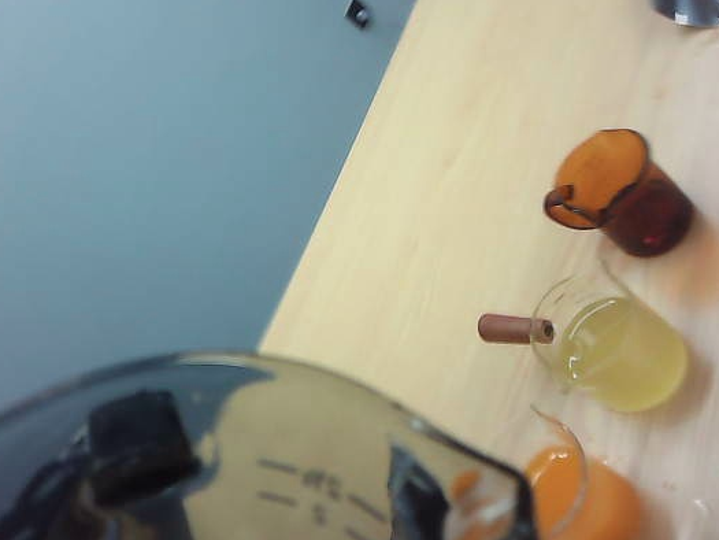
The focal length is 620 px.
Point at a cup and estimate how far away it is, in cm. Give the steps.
Location: (610, 187)
Endpoints: (606, 233), (647, 147)
Size in the image = sqrt((647 - 606)^2 + (233 - 147)^2) = 95 px
Actual size: about 5.5 cm
Depth = focal length * actual size / size in the image = 620 * 5.5 / 95 = 35.9 cm
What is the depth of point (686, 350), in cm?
33.5
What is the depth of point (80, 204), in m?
1.582
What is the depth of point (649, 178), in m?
0.346
